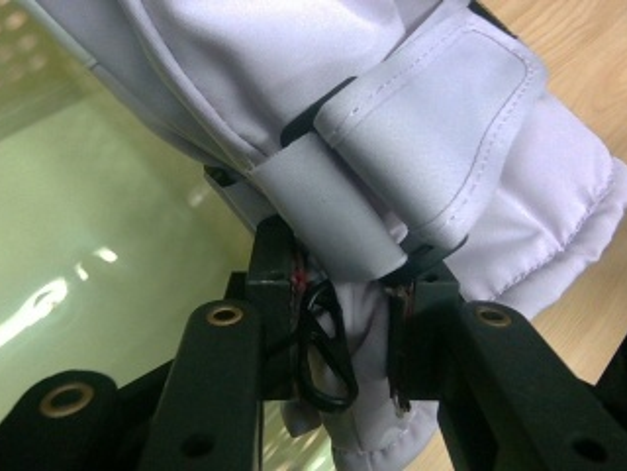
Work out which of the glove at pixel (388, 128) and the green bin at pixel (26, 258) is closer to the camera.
the glove
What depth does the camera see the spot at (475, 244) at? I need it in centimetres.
roughly 9.4 centimetres
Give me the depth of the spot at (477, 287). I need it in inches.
roughly 3.6 inches
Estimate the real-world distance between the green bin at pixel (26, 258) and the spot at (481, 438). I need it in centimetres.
roughly 26.0 centimetres
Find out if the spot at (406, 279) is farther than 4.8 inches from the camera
nope
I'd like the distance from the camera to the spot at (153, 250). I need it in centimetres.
roughly 25.9 centimetres
